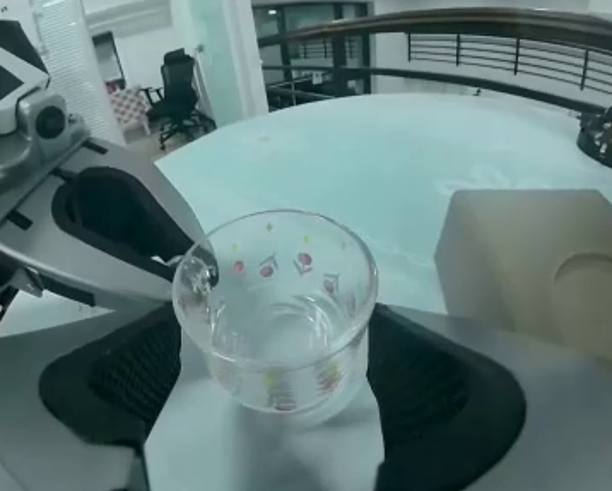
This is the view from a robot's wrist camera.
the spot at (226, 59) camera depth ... 1.475 m
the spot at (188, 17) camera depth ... 1.711 m
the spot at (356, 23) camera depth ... 0.834 m
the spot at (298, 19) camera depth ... 3.687 m
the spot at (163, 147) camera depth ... 2.789 m
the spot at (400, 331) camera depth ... 0.077 m
